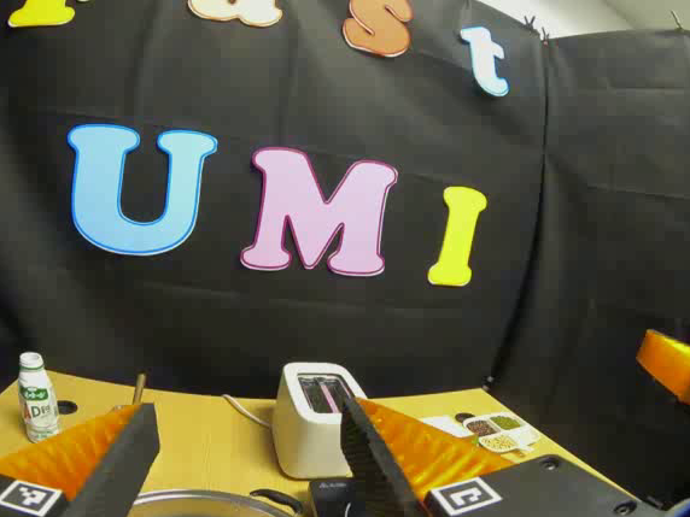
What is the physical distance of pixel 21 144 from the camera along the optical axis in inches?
22.86

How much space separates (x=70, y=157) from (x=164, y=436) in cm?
67.7

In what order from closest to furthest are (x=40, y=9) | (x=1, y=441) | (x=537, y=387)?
(x=1, y=441) < (x=40, y=9) < (x=537, y=387)

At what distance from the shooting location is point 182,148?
729 mm

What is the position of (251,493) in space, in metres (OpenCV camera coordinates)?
(-0.115, 0.421, 0.489)

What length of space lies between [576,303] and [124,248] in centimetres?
123.4

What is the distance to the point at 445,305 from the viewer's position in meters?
1.027

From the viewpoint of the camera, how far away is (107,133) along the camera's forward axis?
66.1 centimetres

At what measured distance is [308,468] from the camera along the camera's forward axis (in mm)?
525

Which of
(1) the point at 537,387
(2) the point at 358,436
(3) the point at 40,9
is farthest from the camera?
(1) the point at 537,387

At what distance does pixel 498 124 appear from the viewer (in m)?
1.002

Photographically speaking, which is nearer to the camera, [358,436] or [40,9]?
[358,436]

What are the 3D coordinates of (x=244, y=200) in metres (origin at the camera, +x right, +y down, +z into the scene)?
(-0.215, -0.142, 0.802)

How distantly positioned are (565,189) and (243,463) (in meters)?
1.172

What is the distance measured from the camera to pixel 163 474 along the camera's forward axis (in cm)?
47.8

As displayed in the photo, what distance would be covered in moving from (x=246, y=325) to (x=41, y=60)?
34.10 inches

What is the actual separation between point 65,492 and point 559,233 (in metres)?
1.273

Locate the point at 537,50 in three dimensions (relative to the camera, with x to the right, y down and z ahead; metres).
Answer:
(0.728, -0.767, 1.037)

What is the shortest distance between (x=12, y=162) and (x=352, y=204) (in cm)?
79.1

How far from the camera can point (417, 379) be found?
1.035 meters

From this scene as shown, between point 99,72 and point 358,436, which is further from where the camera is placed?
point 99,72

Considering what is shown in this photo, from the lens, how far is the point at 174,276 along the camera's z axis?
773mm

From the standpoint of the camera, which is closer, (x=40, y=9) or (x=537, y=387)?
(x=40, y=9)
